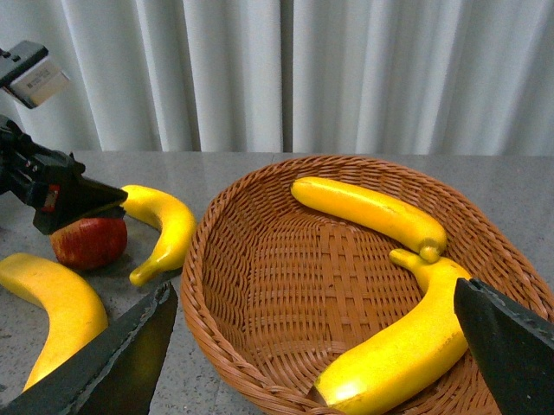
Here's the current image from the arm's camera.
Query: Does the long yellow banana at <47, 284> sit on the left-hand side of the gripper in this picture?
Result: Yep
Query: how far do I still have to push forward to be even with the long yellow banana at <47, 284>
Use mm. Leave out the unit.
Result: 136
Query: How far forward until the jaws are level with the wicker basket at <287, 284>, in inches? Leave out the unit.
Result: 6.3
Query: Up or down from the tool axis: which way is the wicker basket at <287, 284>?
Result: down
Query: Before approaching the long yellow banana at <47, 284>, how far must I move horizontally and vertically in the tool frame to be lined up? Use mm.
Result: left: 197; down: 123
